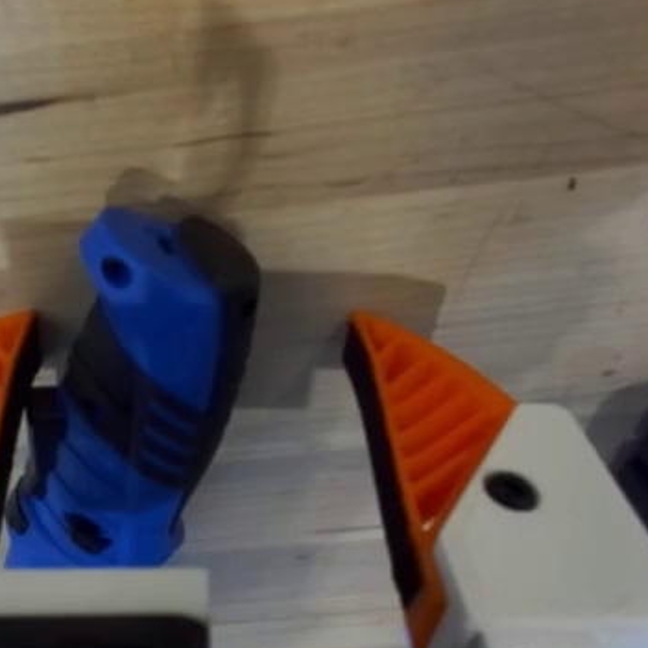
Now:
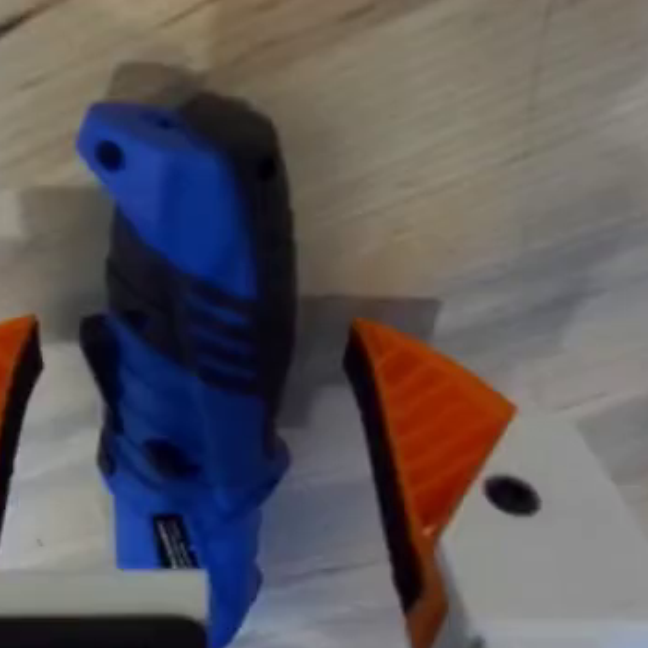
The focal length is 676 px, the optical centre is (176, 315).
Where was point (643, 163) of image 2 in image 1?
[527, 353]
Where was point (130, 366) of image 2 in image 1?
[71, 445]
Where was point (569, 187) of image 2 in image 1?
[468, 358]
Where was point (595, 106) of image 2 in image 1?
[505, 302]
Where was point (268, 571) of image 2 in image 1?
hidden
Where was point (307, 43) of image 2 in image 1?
[298, 195]
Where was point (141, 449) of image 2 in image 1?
[58, 518]
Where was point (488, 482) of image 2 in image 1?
on the gripper
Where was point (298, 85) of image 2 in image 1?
[279, 226]
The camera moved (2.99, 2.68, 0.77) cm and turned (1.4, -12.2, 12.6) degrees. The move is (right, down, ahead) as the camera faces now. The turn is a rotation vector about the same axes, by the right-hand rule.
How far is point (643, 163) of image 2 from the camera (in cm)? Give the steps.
In image 1: (527, 353)
Lens distortion: small
Corrected for the turn = (527, 353) rotated by (-1.4, 12.2, -12.6) degrees = (737, 270)
Shift in y = 270 - 163 = 107 px
Pixels from centre = 270 - 315 = -45 px
Depth = (focal length × move down - pixels from centre × move ahead) / shift = (676 × 2.68 - (-45) × 0.77) / 107 = (1811.68 - (-34.65)) / 107 = 1846.33 / 107 = 17.3 cm
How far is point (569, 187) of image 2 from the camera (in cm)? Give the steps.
In image 1: (468, 358)
Lens distortion: small
Corrected for the turn = (468, 358) rotated by (-1.4, 12.2, -12.6) degrees = (663, 291)
Shift in y = 291 - 187 = 104 px
Pixels from centre = 291 - 315 = -24 px
Depth = (focal length × move down - pixels from centre × move ahead) / shift = (676 × 2.68 - (-24) × 0.77) / 104 = (1811.68 - (-18.48)) / 104 = 1830.16 / 104 = 17.6 cm
